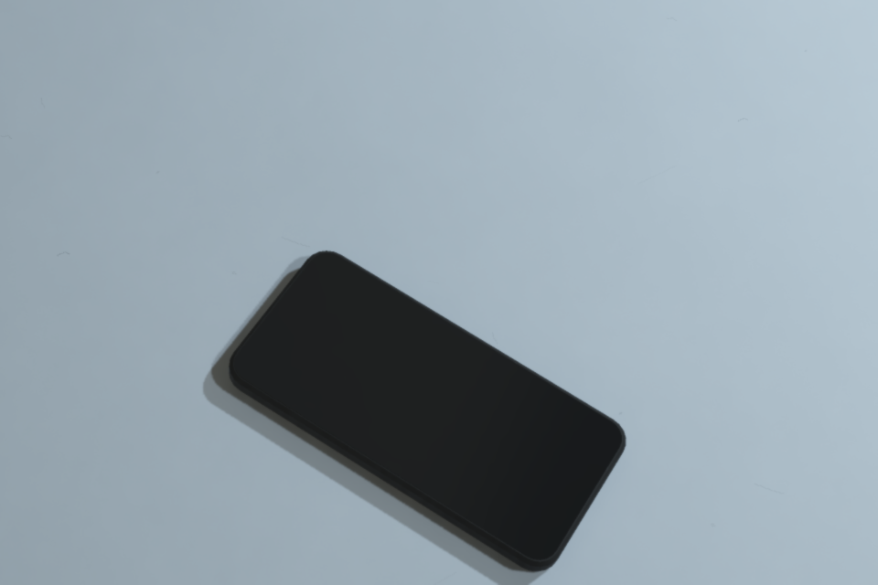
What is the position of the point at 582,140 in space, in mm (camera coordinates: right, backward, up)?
(60, -683, 64)

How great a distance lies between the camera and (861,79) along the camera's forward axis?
71.9 cm

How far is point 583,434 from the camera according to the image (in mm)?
608

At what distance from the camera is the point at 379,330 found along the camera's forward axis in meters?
0.617

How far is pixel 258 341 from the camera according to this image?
0.608 meters

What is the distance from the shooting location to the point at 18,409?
0.591 m

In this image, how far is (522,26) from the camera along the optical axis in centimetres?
70.8

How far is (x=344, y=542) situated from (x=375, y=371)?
2.59 inches

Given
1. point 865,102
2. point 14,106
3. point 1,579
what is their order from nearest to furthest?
point 1,579 → point 14,106 → point 865,102

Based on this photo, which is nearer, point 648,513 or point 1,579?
point 1,579

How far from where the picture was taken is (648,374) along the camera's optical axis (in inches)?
24.93

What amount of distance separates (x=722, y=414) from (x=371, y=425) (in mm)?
137

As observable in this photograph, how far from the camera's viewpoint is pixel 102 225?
0.633 meters

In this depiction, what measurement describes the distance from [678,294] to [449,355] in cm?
10.1

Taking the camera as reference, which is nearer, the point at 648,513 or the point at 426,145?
the point at 648,513

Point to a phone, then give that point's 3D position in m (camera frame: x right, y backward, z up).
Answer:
[429,409], at (-0.004, -0.604, -0.043)

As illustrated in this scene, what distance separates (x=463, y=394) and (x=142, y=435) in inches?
4.67

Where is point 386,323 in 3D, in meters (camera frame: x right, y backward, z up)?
(-0.020, -0.619, -0.012)
